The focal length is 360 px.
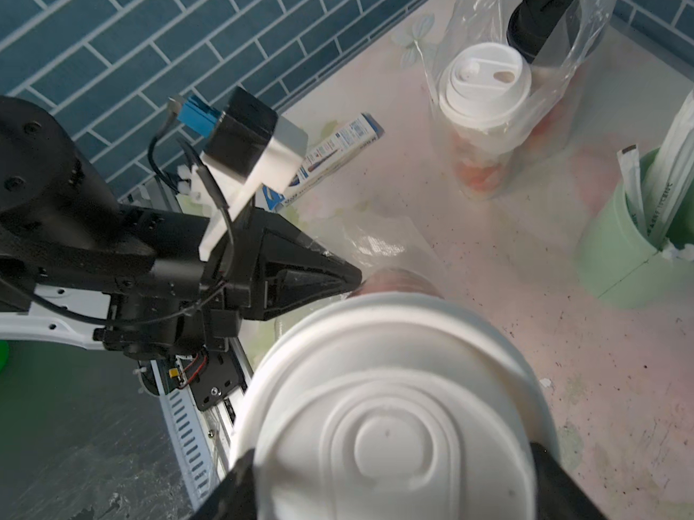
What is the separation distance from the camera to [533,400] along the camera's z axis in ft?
0.271

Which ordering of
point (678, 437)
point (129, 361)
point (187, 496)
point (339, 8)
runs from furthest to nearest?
1. point (339, 8)
2. point (129, 361)
3. point (187, 496)
4. point (678, 437)

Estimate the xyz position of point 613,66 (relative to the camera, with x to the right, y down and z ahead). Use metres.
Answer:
(0.392, -0.265, 0.485)

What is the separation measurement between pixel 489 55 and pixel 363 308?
35.0cm

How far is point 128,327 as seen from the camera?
41.7 centimetres

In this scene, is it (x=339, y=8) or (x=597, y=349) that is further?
(x=339, y=8)

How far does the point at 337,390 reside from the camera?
3.13 inches

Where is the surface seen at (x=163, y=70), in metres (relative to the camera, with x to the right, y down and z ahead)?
(-0.268, -0.263, 0.564)

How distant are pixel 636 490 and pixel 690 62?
54.1 cm

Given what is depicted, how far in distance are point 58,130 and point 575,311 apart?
483 mm

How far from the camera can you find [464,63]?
346 mm

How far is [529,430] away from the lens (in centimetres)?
8.4

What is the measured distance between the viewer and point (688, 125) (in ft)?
0.838

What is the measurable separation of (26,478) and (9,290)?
489 mm

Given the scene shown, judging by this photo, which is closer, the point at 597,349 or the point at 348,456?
the point at 348,456

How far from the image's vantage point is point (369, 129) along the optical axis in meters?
0.566

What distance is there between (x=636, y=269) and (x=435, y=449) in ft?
1.095

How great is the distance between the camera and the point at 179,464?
507 millimetres

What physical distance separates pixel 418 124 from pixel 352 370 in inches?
21.38

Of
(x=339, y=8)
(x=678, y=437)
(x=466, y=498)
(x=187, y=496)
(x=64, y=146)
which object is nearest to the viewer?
(x=466, y=498)

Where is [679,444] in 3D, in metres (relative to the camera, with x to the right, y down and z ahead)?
(0.348, 0.179, 0.340)

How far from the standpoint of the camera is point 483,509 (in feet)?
0.247

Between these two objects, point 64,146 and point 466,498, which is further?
point 64,146
